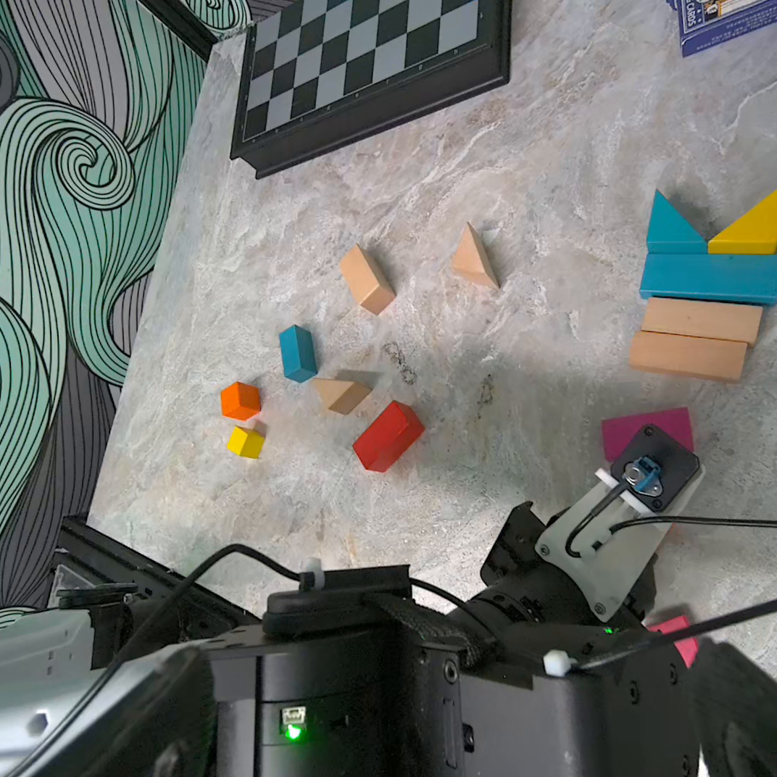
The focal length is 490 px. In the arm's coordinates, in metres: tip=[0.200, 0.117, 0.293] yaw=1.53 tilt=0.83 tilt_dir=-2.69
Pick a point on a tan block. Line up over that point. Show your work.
Tan block: at (666, 354)
Spot straight below the gripper: (637, 605)
Gap right in the image ≈ 0.036 m
Gap up in the image ≈ 0.165 m
Image right, in the arm's axes = (cos(yaw), sin(yaw)) = (cos(1.53), sin(1.53)) = (0.041, 0.999)
Image up, in the arm's axes = (-sin(yaw), cos(yaw)) = (-0.999, 0.041)
Move = gap right * image right + gap up * image up = 0.036 * (0.041, 0.999) + 0.165 * (-0.999, 0.041) = (-0.163, 0.043) m
Goal = tip + move = (0.200, 0.117) + (-0.163, 0.043) = (0.037, 0.160) m
Length of the move = sqrt((-0.163)^2 + 0.043^2) = 0.169 m
Lined up already (within 0.02 m)? 0.169 >= 0.02, so no
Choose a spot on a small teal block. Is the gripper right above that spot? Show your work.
Small teal block: at (686, 276)
Spot straight below the gripper: (637, 605)
Gap right in the image ≈ 0.054 m
Gap up in the image ≈ 0.218 m
Image right, in the arm's axes = (cos(yaw), sin(yaw)) = (cos(1.53), sin(1.53)) = (0.041, 0.999)
Image up, in the arm's axes = (-sin(yaw), cos(yaw)) = (-0.999, 0.041)
Move = gap right * image right + gap up * image up = 0.054 * (0.041, 0.999) + 0.218 * (-0.999, 0.041) = (-0.216, 0.063) m
Goal = tip + move = (0.200, 0.117) + (-0.216, 0.063) = (-0.016, 0.180) m
Length of the move = sqrt((-0.216)^2 + 0.063^2) = 0.225 m
Lined up (within 0.02 m)? 0.225 >= 0.02, so no
